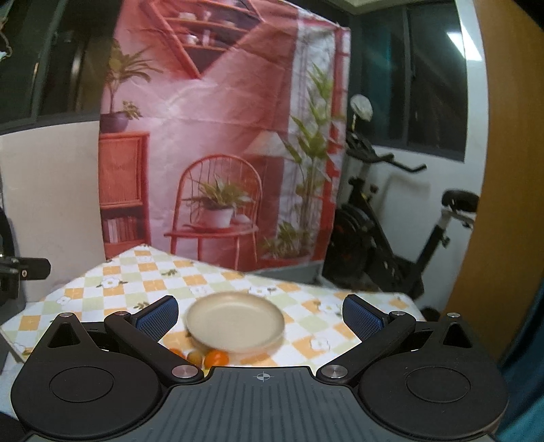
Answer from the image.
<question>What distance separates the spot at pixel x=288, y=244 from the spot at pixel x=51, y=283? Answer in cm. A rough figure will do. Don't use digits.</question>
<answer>one hundred forty-two centimetres</answer>
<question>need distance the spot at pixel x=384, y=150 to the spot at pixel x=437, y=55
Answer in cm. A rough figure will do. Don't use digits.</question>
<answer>eighty-five centimetres</answer>
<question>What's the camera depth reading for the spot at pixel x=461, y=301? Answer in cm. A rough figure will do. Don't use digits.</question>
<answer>sixty-five centimetres</answer>
